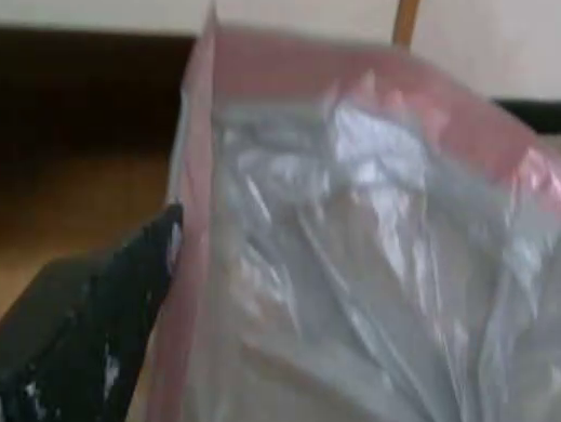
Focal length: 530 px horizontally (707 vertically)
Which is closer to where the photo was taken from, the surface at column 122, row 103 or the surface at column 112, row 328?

the surface at column 112, row 328

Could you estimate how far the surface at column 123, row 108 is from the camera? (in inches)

25.3 inches

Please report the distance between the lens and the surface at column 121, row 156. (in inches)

23.3 inches

